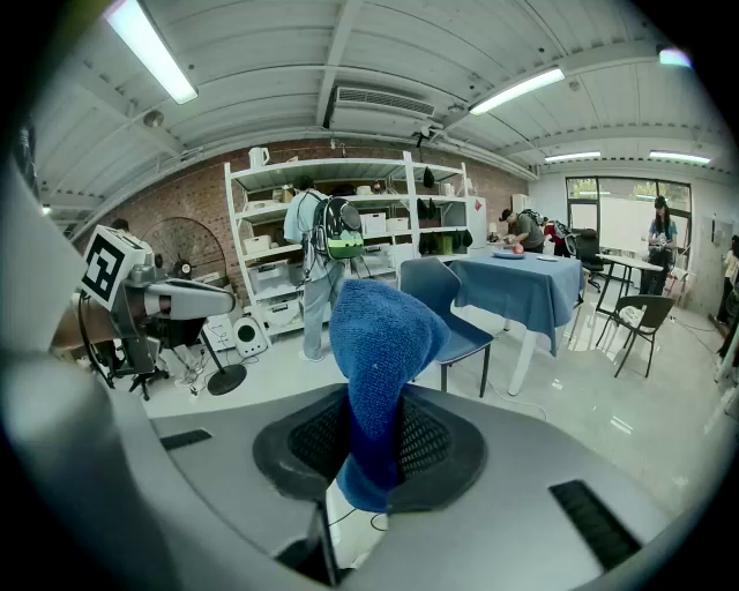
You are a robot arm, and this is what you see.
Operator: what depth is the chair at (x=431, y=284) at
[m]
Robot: 1.06 meters.
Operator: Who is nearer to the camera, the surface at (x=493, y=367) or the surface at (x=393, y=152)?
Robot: The surface at (x=493, y=367).
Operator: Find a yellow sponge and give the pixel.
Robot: Not in frame.
